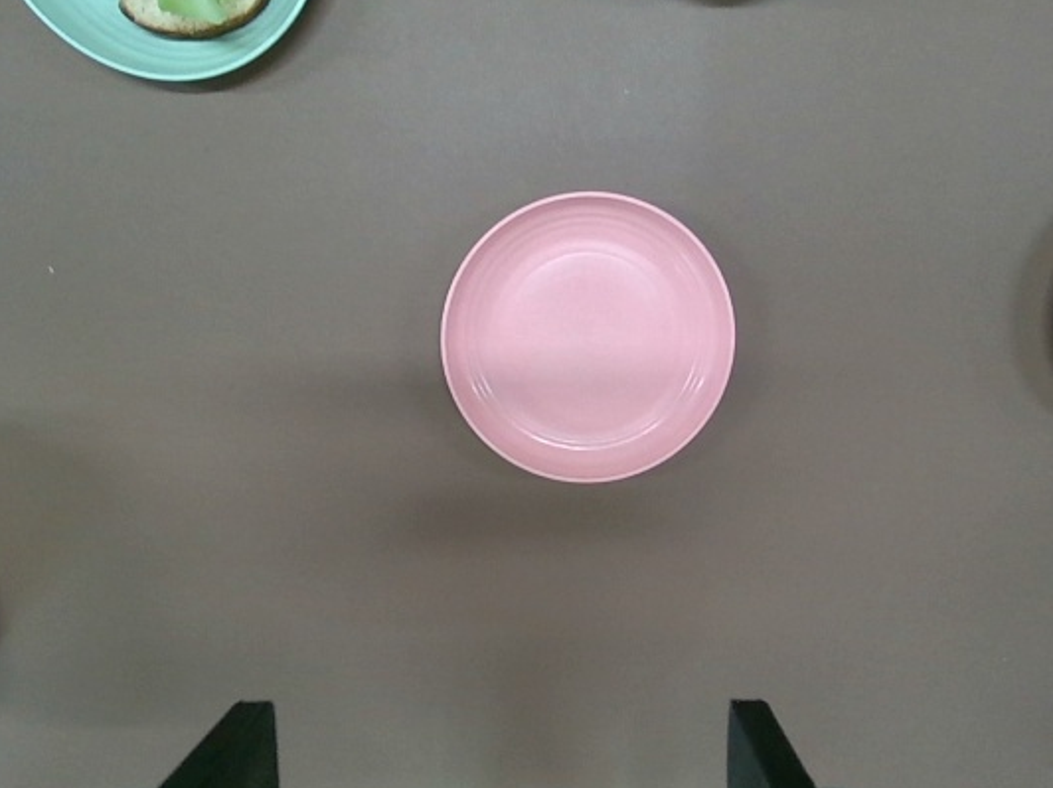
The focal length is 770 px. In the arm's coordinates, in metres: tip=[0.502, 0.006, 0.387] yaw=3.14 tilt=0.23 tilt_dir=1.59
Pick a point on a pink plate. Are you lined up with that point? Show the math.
Pink plate: pixel (589, 328)
Spot straight below the gripper: (533, 340)
Offset right in the image ≈ 0.040 m
Offset up in the image ≈ 0.007 m
Image right, in the arm's axes = (cos(yaw), sin(yaw)) = (cos(3.14), sin(3.14)) = (-1.000, 0.002)
Image up, in the arm's axes = (-sin(yaw), cos(yaw)) = (-0.002, -1.000)
Move = offset right × image right + offset up × image up = 0.040 × (-1.000, 0.002) + 0.007 × (-0.002, -1.000) = (-0.040, -0.007) m
Target = tip + move = (0.502, 0.006) + (-0.040, -0.007) = (0.462, -0.001) m
Length of the move = √((-0.040)² + (-0.007)²) = 0.041 m
Lined up (within 0.02 m)? 0.041 ≥ 0.02, so no
